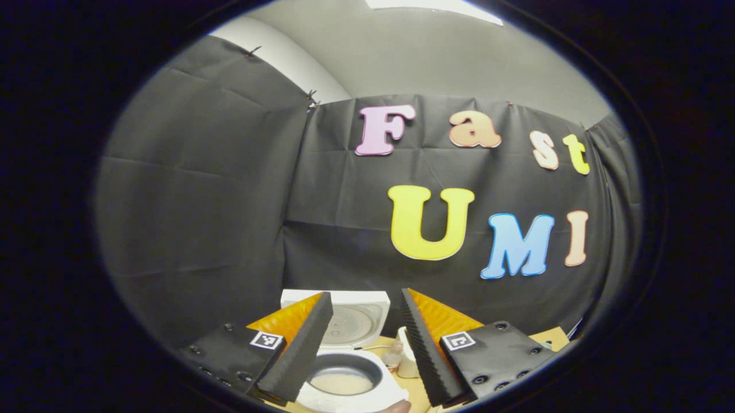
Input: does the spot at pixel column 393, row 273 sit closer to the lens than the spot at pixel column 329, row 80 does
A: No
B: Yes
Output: B: Yes
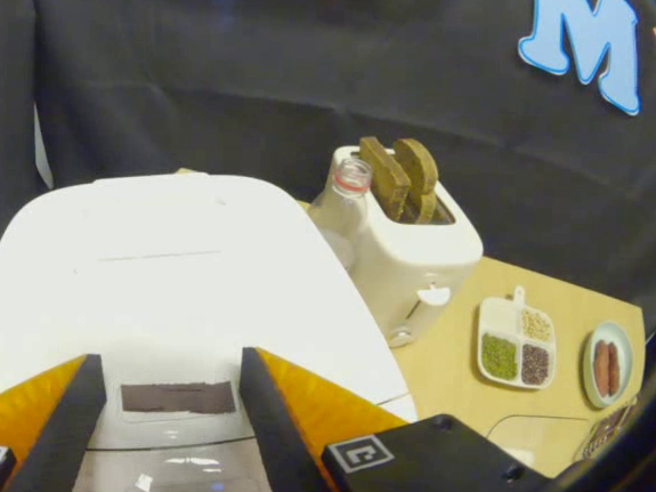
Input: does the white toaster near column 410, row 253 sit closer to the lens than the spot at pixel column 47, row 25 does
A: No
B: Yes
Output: B: Yes
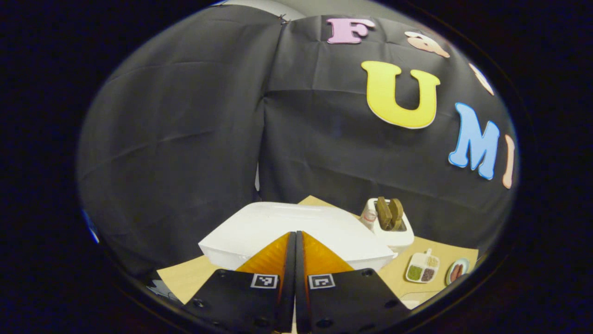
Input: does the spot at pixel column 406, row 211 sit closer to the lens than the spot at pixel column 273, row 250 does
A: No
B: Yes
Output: A: No
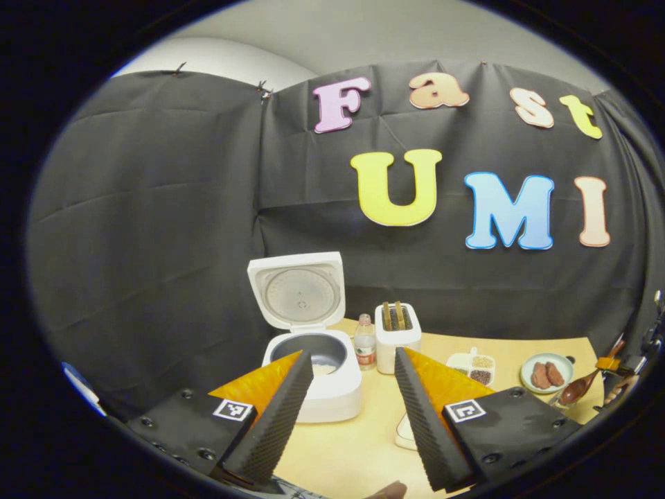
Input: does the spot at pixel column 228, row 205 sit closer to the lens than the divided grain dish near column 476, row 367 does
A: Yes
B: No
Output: B: No
